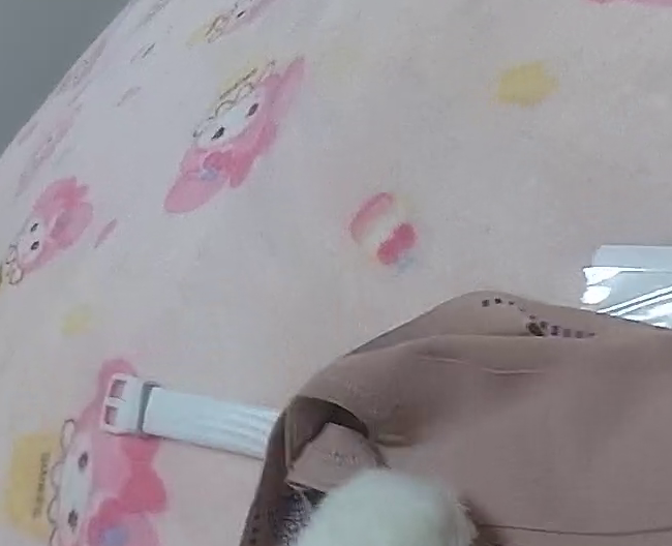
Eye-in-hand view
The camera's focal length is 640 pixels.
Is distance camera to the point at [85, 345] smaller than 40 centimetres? yep
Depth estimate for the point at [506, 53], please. 20.2 centimetres
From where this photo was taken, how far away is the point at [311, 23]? 28.7 centimetres
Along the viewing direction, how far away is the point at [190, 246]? 25.2 centimetres
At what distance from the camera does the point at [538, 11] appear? 20.3 centimetres
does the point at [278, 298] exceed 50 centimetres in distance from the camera nope
